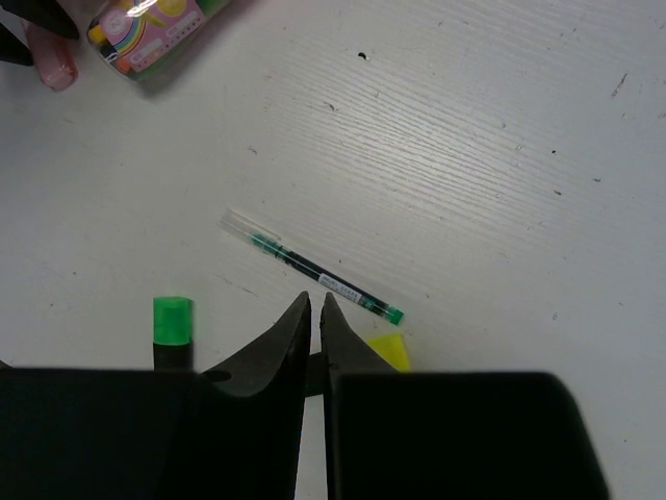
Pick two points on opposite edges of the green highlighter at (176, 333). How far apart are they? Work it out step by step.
Physical size ≈ 2.7 cm
Opposite edges: (153, 333), (193, 333)
Size in the image = 193 − 153 = 40 px
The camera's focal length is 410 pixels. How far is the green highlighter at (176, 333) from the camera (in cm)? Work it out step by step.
Distance = focal length × physical size / size in the image = 410 × 2.7 / 40 = 27.7 cm
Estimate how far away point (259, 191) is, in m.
0.284
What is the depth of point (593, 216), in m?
0.236
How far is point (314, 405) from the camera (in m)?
0.043
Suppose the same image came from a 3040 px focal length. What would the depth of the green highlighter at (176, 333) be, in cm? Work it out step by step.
Distance = focal length × physical size / size in the image = 3040 × 2.7 / 40 = 205.2 cm
